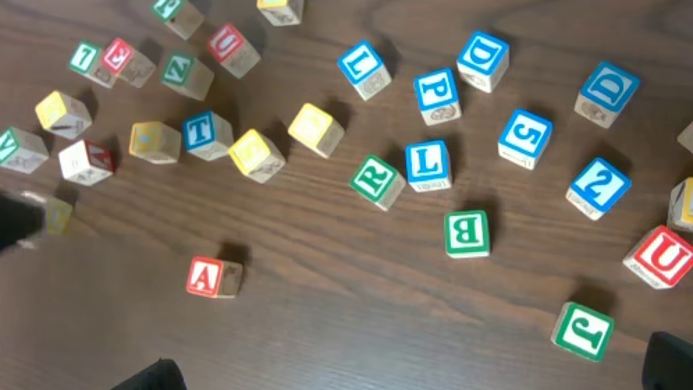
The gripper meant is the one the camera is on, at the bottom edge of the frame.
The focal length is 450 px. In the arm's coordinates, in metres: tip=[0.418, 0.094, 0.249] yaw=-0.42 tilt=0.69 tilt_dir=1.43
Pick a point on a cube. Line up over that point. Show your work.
Cube: pixel (600, 185)
Where the gripper would land: (475, 344)
Offset right in the picture ≈ 0.090 m
Offset up in the picture ≈ 0.107 m
Picture right, in the arm's axes = (cos(yaw), sin(yaw)) = (cos(-0.42), sin(-0.42)) = (0.913, -0.408)
Picture up, in the arm's axes = (-sin(yaw), cos(yaw)) = (0.408, 0.913)
Move = offset right · picture right + offset up · picture up = 0.090 · (0.913, -0.408) + 0.107 · (0.408, 0.913) = (0.126, 0.061) m
Target = tip + move = (0.418, 0.094) + (0.126, 0.061) = (0.544, 0.155) m
Length of the move = √(0.126² + 0.061²) = 0.140 m
Lined up before the move (within 0.02 m)? 0.140 ≥ 0.02, so no
